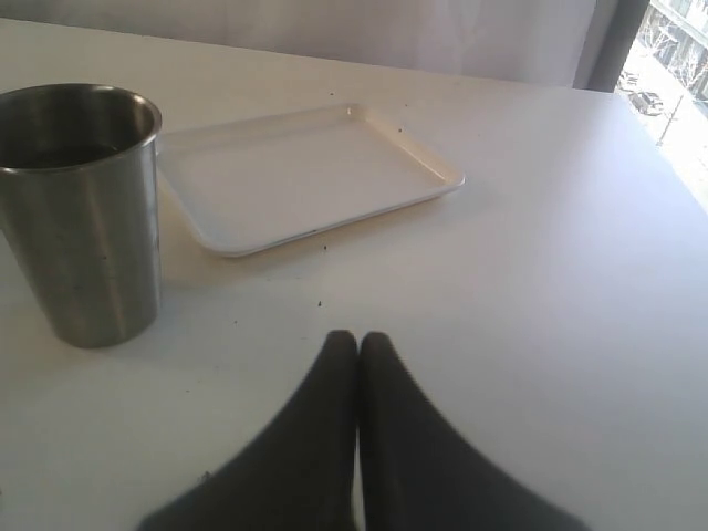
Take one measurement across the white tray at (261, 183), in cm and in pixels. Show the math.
Actual span ≈ 23.5 cm
Edge pixels: (176, 199), (434, 154)
Span in pixels = sqrt((434 - 176)^2 + (199 - 154)^2) = 262 px
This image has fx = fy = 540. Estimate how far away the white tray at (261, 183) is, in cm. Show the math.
Depth = focal length * actual span / span in pixels = 540 * 23.5 / 262 = 48.4 cm
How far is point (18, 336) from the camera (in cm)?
30.9
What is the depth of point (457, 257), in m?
0.40
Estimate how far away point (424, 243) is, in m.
0.41
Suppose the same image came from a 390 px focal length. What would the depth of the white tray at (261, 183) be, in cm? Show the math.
Depth = focal length * actual span / span in pixels = 390 * 23.5 / 262 = 35.0 cm
